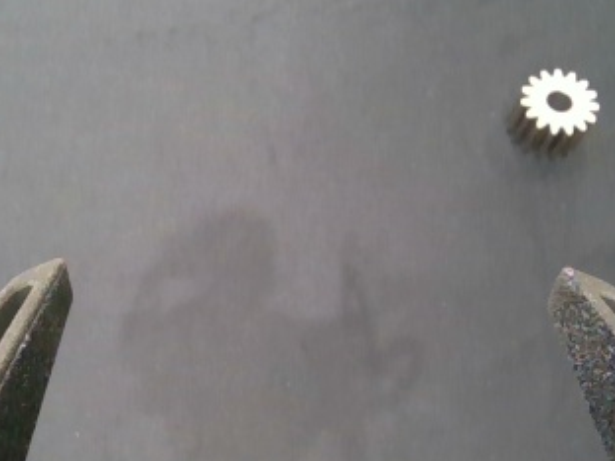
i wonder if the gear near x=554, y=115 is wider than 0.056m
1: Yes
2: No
2
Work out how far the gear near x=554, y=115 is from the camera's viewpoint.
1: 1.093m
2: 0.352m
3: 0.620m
2
